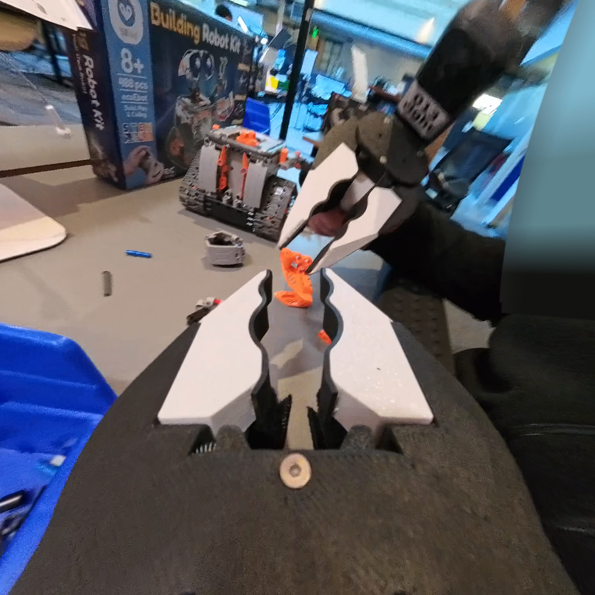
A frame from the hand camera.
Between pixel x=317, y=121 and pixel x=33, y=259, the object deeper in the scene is pixel x=317, y=121.
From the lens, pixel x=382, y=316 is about 9.6 centimetres away.
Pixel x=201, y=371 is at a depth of 7.4 centimetres.
